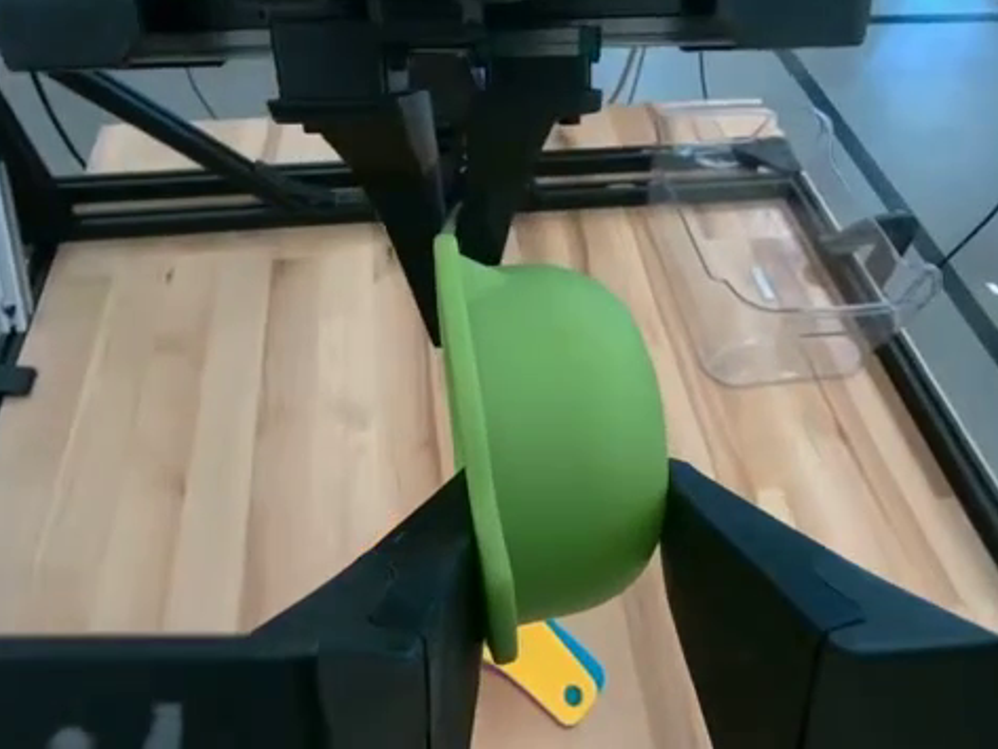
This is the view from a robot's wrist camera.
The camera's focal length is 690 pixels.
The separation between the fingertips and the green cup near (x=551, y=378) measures 0.027 m.
